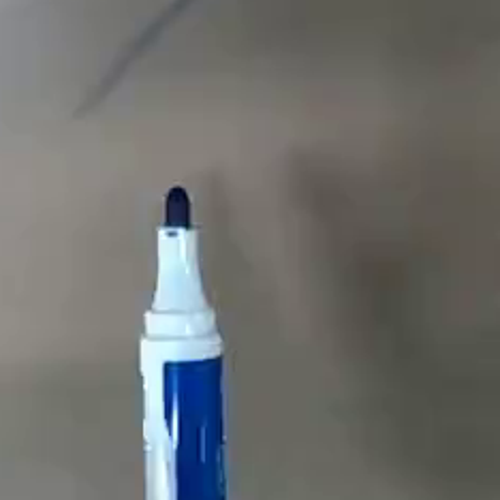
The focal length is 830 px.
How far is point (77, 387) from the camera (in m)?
0.208
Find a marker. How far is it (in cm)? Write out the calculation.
Position in the image: (182, 342)
Endpoints: (146, 478), (225, 475)
Span in the image = sqrt((225 - 146)**2 + (478 - 475)**2) = 79 px
True span ~ 1.3 cm
Distance = focal length * true span / span in the image = 830 * 1.3 / 79 = 13.7 cm
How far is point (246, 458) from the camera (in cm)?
19.8
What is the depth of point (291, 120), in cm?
15.7
